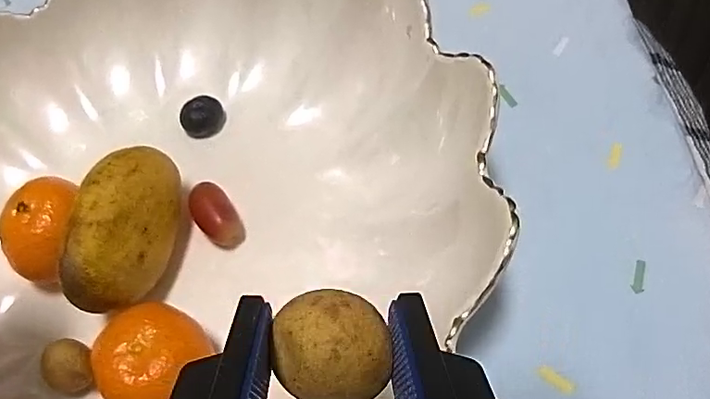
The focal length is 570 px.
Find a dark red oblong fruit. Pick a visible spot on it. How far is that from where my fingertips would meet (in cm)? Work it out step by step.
Where the fingertips would meet: pixel (334, 321), depth: about 12.9 cm
Dark red oblong fruit: pixel (215, 216), depth: about 23.4 cm
Ahead = object depth - fingertip depth = 23.4 - 12.9 = 10.5 cm
Right of the fingertips: about -4.9 cm
Down from the fingertips: about -1.5 cm
Total distance = sqrt(ahead^2 + right^2 + down^2) = sqrt(10.5^2 + (-4.9)^2 + (-1.5)^2) = 11.7 cm
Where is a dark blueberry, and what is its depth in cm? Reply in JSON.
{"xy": [205, 115], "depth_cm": 27.2}
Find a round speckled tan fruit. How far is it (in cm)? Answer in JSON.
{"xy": [332, 349], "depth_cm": 10.3}
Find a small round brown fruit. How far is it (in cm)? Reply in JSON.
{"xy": [66, 366], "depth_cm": 19.5}
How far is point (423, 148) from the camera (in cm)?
22.2
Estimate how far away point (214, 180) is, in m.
0.264
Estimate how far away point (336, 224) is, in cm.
24.3
